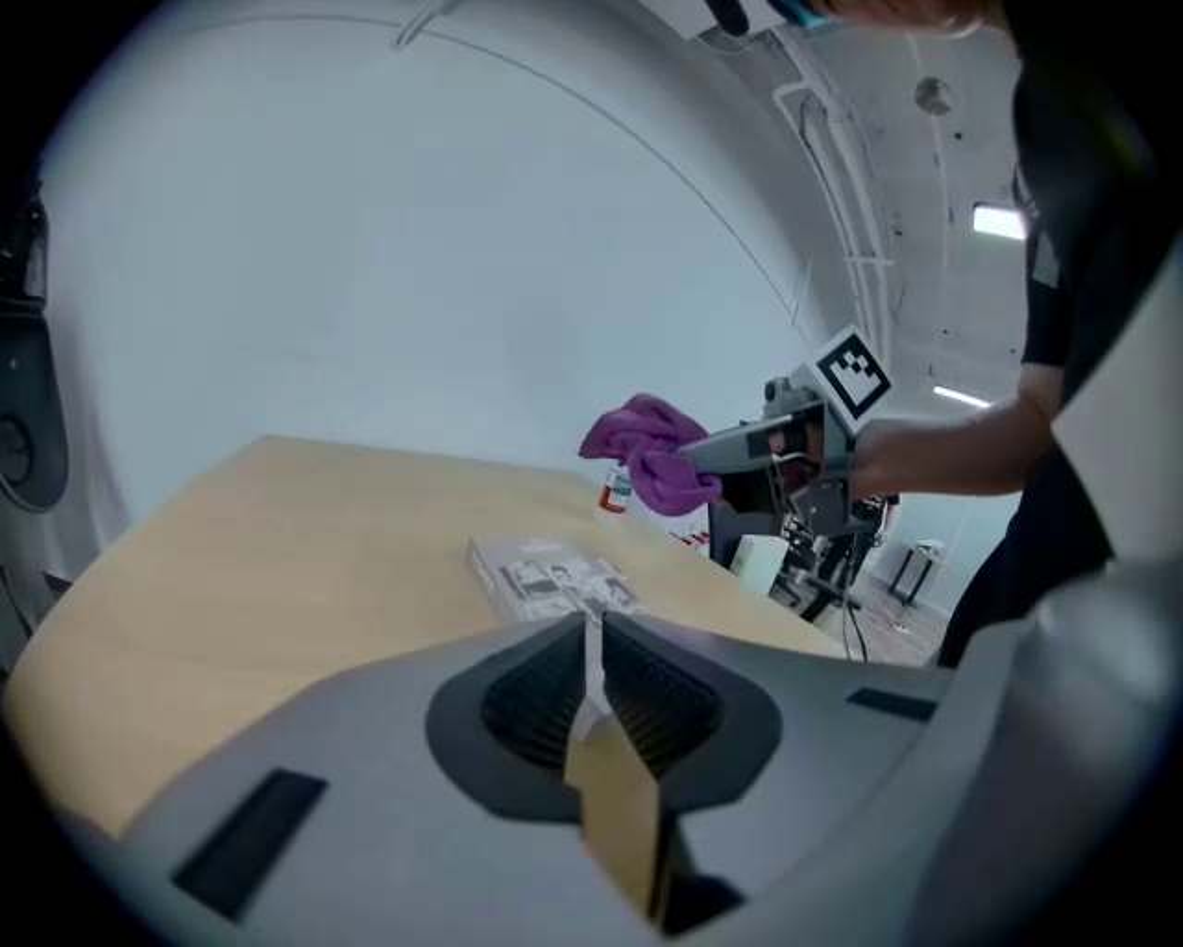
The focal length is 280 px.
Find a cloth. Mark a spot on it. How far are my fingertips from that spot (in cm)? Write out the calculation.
Where the fingertips would meet: at (611, 603), depth ≈ 11.0 cm
Cloth: at (638, 435), depth ≈ 21.2 cm
Forward = object depth - fingertip depth = 21.2 - 11.0 = 10.2 cm
Right of the fingertips ≈ 2.8 cm
Down from the fingertips ≈ -8.4 cm
Total distance = sqrt(forward^2 + right^2 + down^2) = sqrt(10.2^2 + 2.8^2 + (-8.4)^2) = 13.5 cm
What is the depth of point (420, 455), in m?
0.731
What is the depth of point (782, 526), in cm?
99.1
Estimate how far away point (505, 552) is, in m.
0.344
